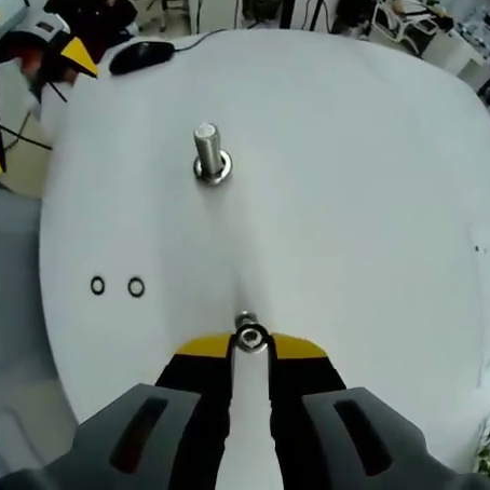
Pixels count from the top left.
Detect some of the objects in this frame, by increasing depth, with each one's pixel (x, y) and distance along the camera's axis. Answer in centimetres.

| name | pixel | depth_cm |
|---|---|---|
| silver metal bolt | [250, 339] | 12.6 |
| silver metal bolt | [212, 165] | 19.1 |
| black computer mouse | [144, 54] | 25.0 |

